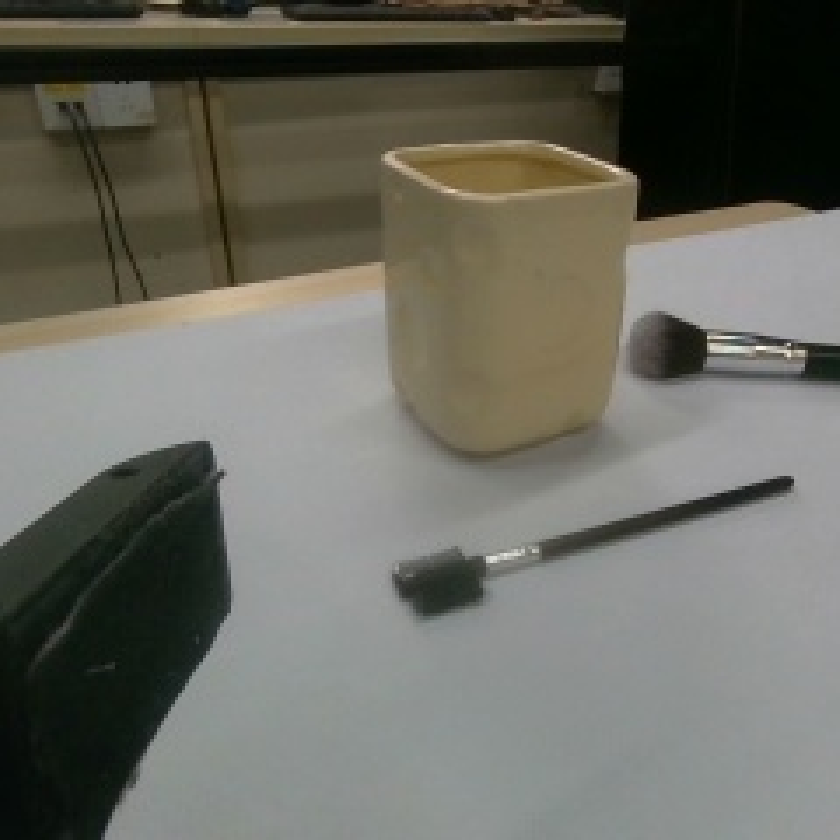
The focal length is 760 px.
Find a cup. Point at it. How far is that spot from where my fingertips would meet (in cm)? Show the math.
Where the fingertips would meet: pixel (570, 470), depth: about 11.4 cm
Cup: pixel (509, 292), depth: about 27.0 cm
Ahead = object depth - fingertip depth = 27.0 - 11.4 = 15.6 cm
Right of the fingertips: about -0.8 cm
Down from the fingertips: about -5.3 cm
Straight-line distance = sqrt(ahead^2 + right^2 + down^2) = sqrt(15.6^2 + (-0.8)^2 + (-5.3)^2) = 16.5 cm
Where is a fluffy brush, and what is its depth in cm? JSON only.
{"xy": [796, 355], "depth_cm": 37.8}
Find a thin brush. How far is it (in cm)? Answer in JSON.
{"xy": [586, 537], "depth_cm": 27.1}
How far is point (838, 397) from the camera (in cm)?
37.2
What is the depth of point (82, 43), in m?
0.895
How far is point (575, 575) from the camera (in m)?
0.256
